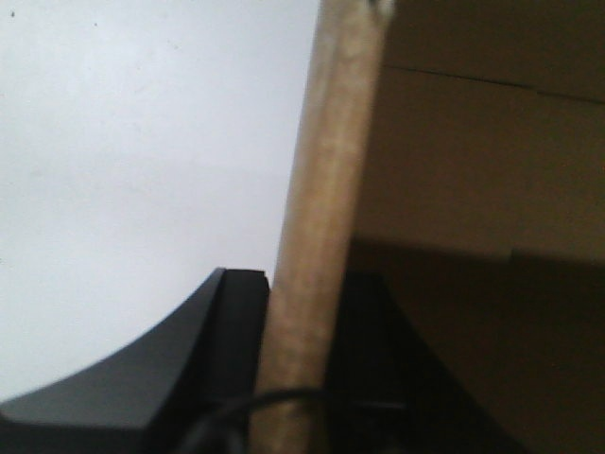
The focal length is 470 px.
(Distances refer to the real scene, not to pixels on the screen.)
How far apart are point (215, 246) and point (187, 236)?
0.074 ft

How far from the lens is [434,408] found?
0.074m

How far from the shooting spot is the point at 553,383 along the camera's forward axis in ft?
0.997

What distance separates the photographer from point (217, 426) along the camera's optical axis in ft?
0.245

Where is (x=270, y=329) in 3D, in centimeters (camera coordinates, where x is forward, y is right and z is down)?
(8.1, -0.4, 2.2)

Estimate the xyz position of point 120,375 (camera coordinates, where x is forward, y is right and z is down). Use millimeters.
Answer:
(69, -25, 25)

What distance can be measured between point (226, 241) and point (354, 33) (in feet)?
1.005

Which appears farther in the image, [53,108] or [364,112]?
[53,108]

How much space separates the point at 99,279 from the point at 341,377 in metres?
0.316

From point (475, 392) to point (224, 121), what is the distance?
264mm

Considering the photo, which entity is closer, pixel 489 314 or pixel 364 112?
pixel 364 112

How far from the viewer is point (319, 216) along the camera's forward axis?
0.071m

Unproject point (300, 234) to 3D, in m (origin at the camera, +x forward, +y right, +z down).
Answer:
(0.073, 0.001, 0.004)

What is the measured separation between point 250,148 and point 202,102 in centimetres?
5.3

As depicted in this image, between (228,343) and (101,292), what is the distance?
0.300 meters

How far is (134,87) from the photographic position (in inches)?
14.50

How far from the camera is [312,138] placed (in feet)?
0.231

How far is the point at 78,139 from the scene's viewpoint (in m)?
0.360

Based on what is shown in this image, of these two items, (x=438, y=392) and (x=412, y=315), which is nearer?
(x=438, y=392)

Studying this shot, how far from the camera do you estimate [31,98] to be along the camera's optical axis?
358 mm

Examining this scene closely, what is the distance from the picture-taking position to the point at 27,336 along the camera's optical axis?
0.346m
